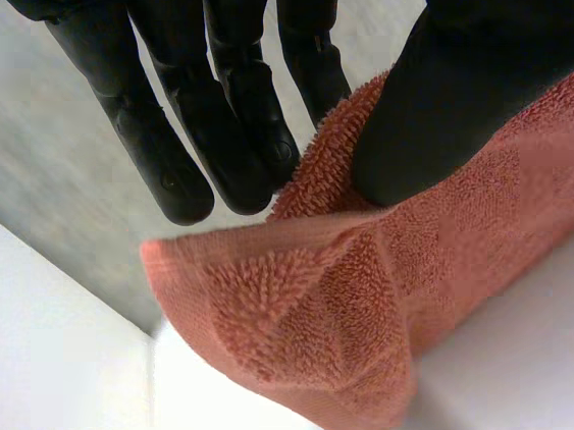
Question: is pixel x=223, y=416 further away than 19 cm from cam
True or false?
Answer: True

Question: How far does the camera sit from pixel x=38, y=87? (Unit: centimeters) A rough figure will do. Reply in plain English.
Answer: Measured from the camera, pixel x=38, y=87 is 62 cm away.

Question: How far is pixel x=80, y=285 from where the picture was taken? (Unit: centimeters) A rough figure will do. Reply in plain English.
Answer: Pixel x=80, y=285 has a depth from the camera of 68 cm.

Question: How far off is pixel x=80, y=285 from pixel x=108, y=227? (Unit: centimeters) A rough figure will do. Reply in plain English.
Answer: The distance separating pixel x=108, y=227 and pixel x=80, y=285 is roughly 11 cm.

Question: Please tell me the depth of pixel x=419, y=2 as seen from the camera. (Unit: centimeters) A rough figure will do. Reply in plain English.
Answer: The camera is separated from pixel x=419, y=2 by 77 cm.

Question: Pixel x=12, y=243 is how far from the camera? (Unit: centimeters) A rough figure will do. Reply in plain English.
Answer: Along the camera's viewing axis, pixel x=12, y=243 is 63 cm out.

